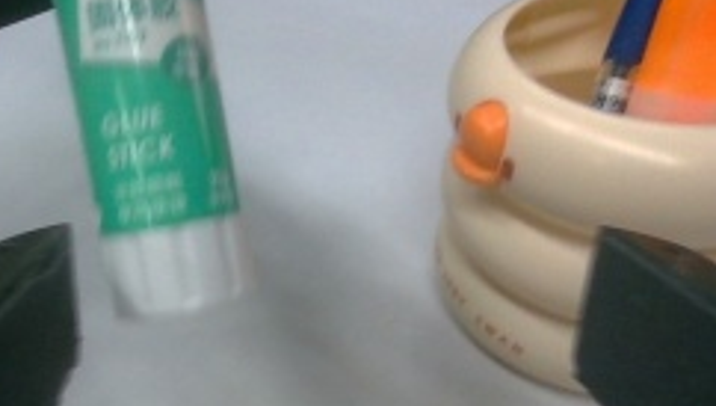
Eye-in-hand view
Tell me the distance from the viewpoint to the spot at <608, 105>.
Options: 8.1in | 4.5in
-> 8.1in
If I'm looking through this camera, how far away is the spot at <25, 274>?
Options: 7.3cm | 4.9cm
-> 7.3cm
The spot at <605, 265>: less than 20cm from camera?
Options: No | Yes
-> Yes
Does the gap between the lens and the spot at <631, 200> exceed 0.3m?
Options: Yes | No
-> No
